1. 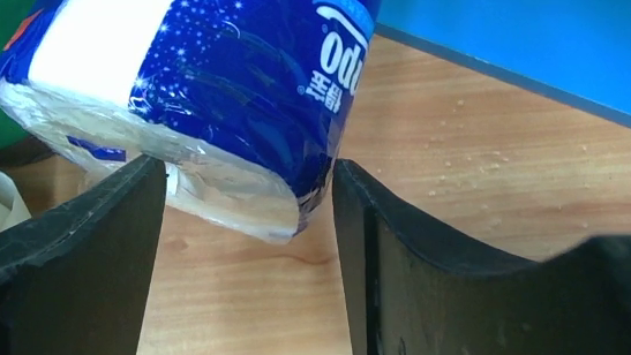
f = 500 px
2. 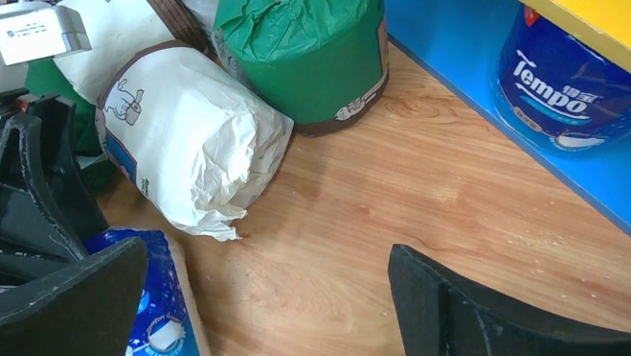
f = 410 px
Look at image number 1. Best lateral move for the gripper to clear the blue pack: right.
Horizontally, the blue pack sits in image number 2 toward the right.
